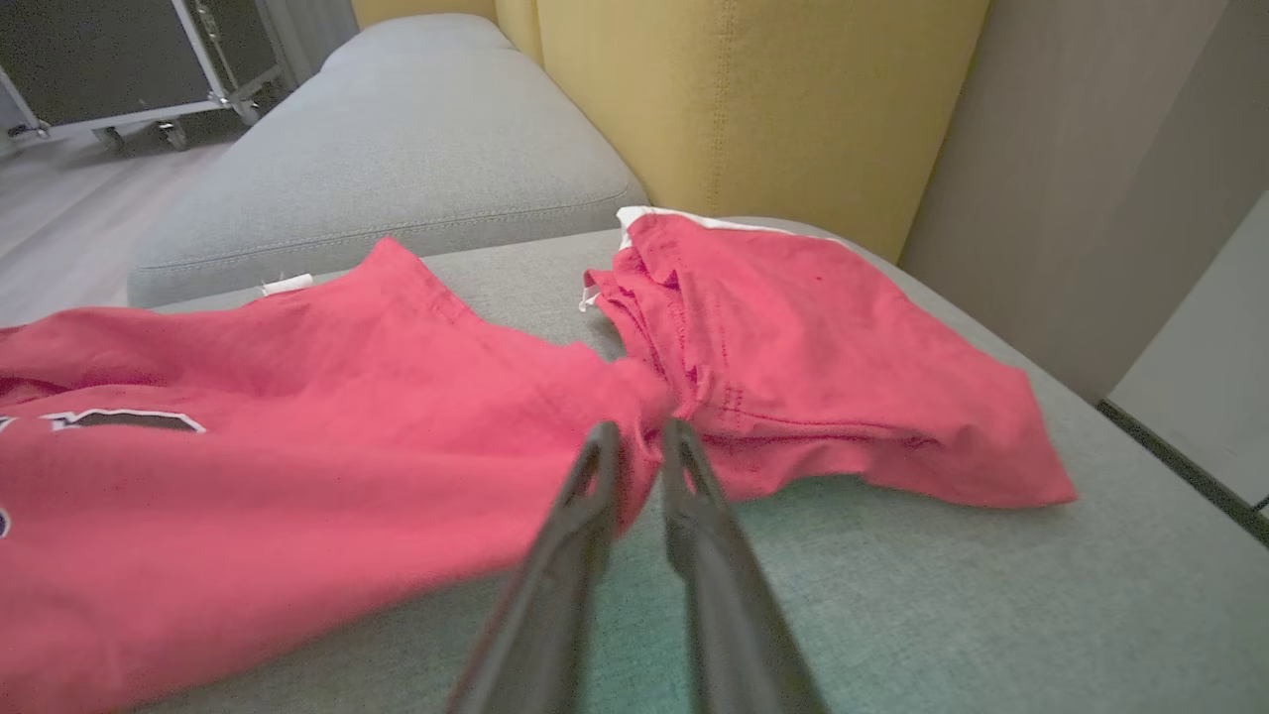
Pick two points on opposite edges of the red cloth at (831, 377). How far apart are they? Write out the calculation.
Actual size ≈ 15.8 cm
Opposite edges: (623, 341), (1040, 414)
Size in the image = √((1040 - 623)² + (414 - 341)²) = 423 px
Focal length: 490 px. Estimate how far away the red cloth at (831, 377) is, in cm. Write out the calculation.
Depth = focal length × actual size / size in the image = 490 × 15.8 / 423 = 18.3 cm
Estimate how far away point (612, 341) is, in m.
0.251
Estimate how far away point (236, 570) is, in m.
0.119
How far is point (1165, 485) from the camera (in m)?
0.186
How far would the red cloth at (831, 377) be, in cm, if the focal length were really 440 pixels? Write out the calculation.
Depth = focal length × actual size / size in the image = 440 × 15.8 / 423 = 16.4 cm
